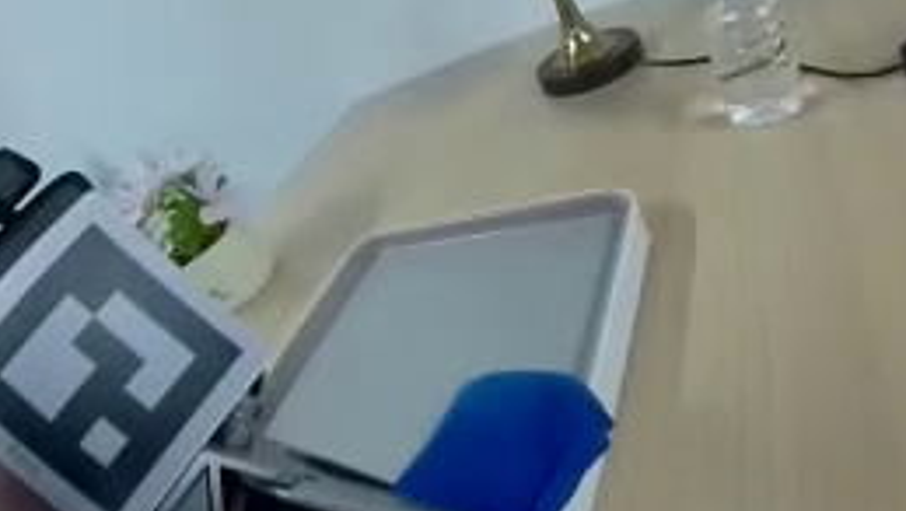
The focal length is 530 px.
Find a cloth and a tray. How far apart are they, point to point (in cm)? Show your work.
Cloth: at (512, 439), depth ≈ 20.6 cm
Tray: at (466, 295), depth ≈ 36.8 cm
Offset in the image plane ≈ 6.2 cm
Depth offset = 36.8 − 20.6 = 16.2 cm
Distance = √(offset in the image plane² + depth offset²) = √(6.2² + 16.2²) = 17.3 cm
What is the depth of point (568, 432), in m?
0.204
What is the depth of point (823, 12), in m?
0.464
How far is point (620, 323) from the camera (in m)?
0.286
